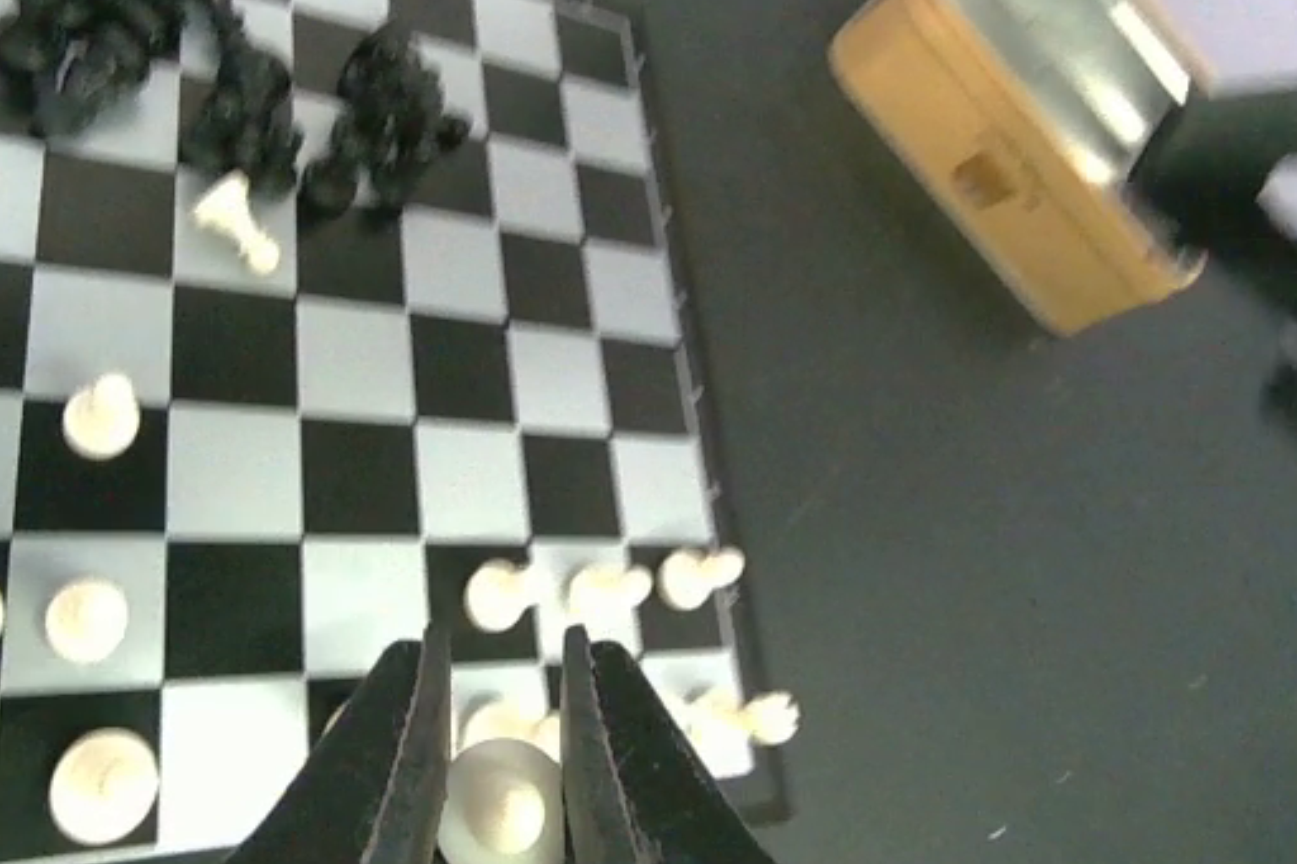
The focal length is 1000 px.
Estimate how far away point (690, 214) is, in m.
0.365
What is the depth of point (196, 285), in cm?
24.7
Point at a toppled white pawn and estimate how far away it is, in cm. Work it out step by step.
Position in the image: (221, 211)
Endpoints: (210, 190), (280, 259)
Span in the image = √((280 − 210)² + (259 − 190)²) = 98 px
Real span ≈ 2.4 cm
Depth = focal length × real span ÷ span in the image = 1000 × 2.4 ÷ 98 = 24.5 cm
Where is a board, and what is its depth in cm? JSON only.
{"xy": [457, 383], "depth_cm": 27.3}
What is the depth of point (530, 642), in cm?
25.4
